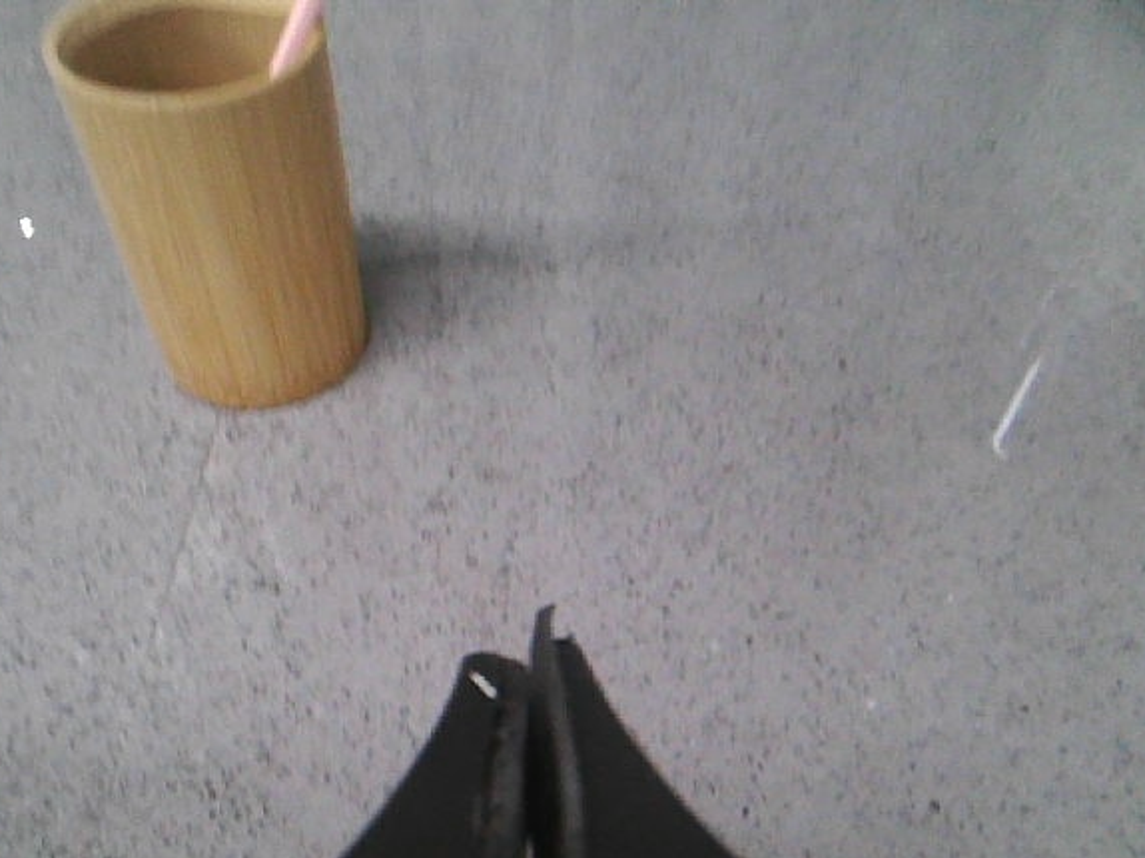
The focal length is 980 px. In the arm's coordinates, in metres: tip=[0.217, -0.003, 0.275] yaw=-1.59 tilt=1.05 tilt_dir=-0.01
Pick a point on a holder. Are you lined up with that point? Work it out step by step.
Holder: at (224, 210)
Where the gripper would land, going straight down: below the picture
Error right in the picture ≈ -0.089 m
Error up in the picture ≈ 0.197 m
Picture right, in the arm's axes = (cos(yaw), sin(yaw)) = (cos(-1.59), sin(-1.59)) = (-0.019, -1.000)
Picture up, in the arm's axes = (-sin(yaw), cos(yaw)) = (1.000, -0.019)
Move = error right × picture right + error up × picture up = -0.089 × (-0.019, -1.000) + 0.197 × (1.000, -0.019) = (0.199, 0.085) m
Goal = tip + move = (0.217, -0.003) + (0.199, 0.085) = (0.416, 0.082) m
Distance to move = √(0.199² + 0.085²) = 0.216 m
Lined up (within 0.02 m)? 0.216 ≥ 0.02, so no
